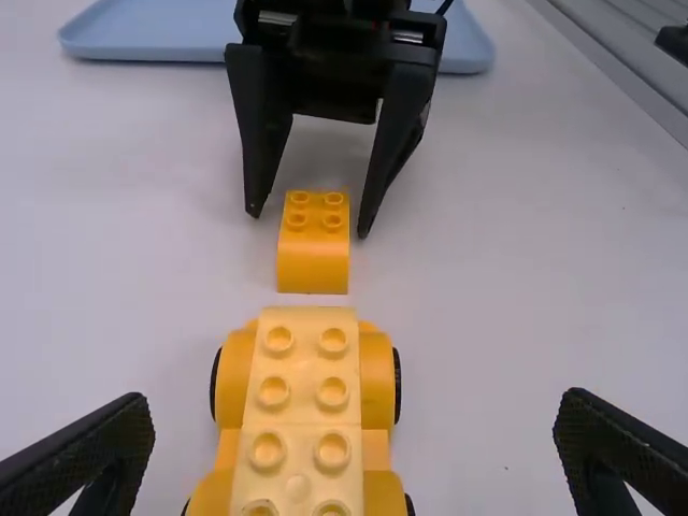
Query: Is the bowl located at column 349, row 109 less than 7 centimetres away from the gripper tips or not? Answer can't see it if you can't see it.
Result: can't see it
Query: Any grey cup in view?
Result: No.
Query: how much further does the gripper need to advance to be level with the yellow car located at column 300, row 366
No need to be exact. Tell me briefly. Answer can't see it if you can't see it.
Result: About 3 centimetres along the axis.
